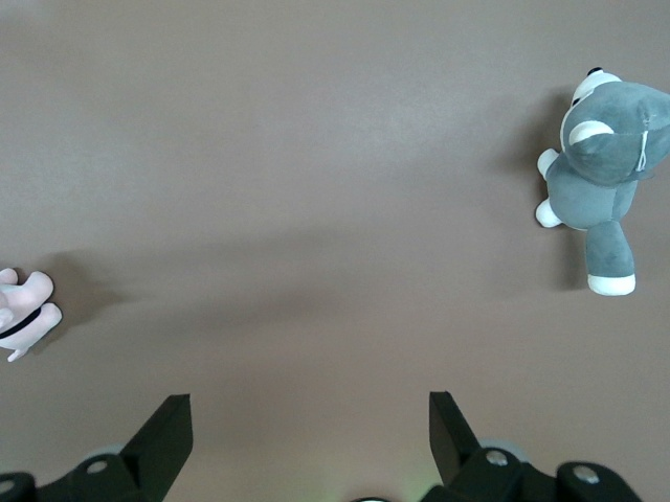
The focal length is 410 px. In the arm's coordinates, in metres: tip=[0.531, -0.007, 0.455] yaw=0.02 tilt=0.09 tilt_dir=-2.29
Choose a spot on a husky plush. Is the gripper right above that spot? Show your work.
Husky plush: pixel (615, 130)
Spot straight below the gripper: (345, 238)
Gap right in the picture ≈ 0.295 m
Gap up in the picture ≈ 0.136 m
Picture right, in the arm's axes = (cos(yaw), sin(yaw)) = (cos(0.02), sin(0.02)) = (1.000, 0.020)
Picture up, in the arm's axes = (-sin(yaw), cos(yaw)) = (-0.020, 1.000)
Move = gap right × picture right + gap up × picture up = 0.295 × (1.000, 0.020) + 0.136 × (-0.020, 1.000) = (0.292, 0.142) m
Goal = tip + move = (0.531, -0.007) + (0.292, 0.142) = (0.823, 0.135) m
Length of the move = √(0.292² + 0.142²) = 0.325 m
Lined up (within 0.02 m)? 0.325 ≥ 0.02, so no
